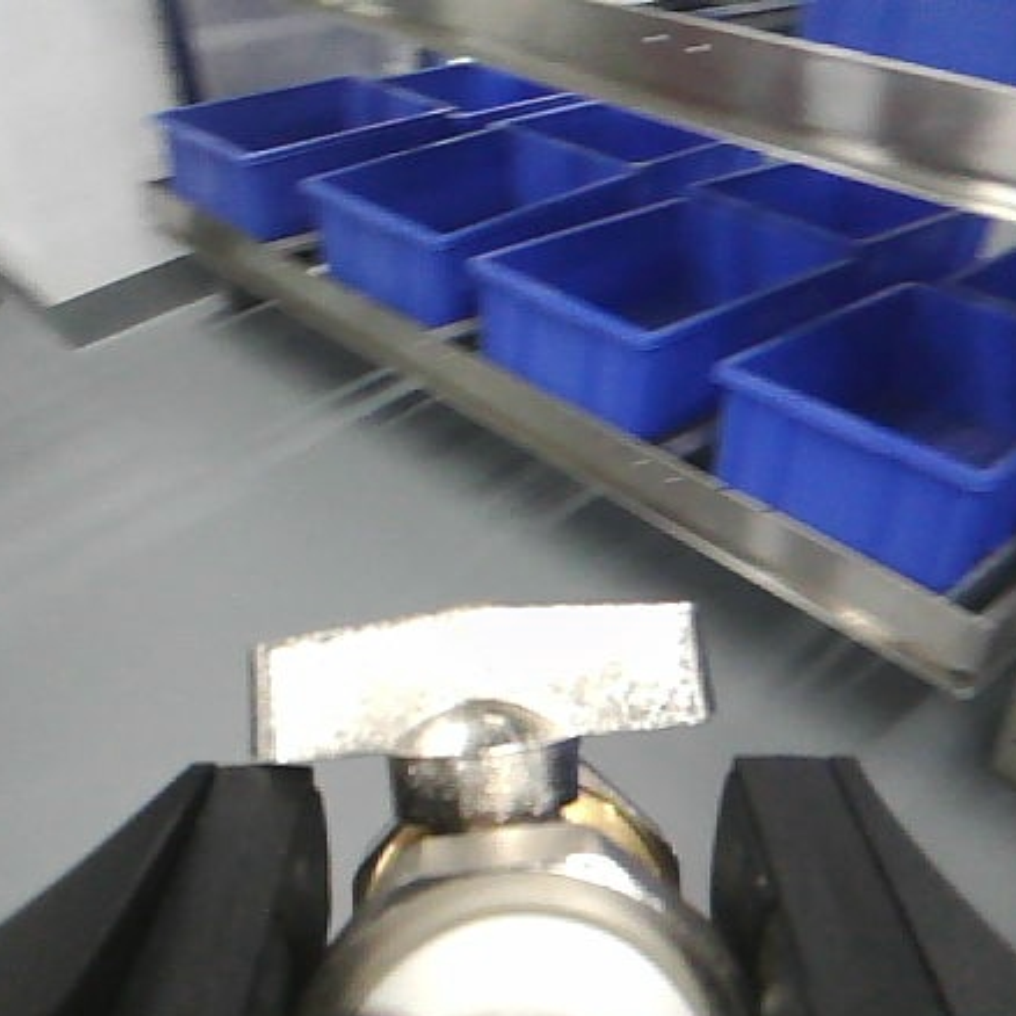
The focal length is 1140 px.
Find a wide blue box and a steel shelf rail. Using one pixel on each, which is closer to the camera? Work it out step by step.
Wide blue box: pixel (228, 163), depth: about 206.2 cm
Steel shelf rail: pixel (959, 639), depth: about 112.6 cm
Comparison: 112.6 < 206.2
Closer: steel shelf rail
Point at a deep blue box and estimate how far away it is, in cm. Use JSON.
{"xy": [891, 453], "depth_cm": 116.5}
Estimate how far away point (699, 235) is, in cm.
173.4
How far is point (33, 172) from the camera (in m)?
2.30
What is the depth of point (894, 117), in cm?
95.0
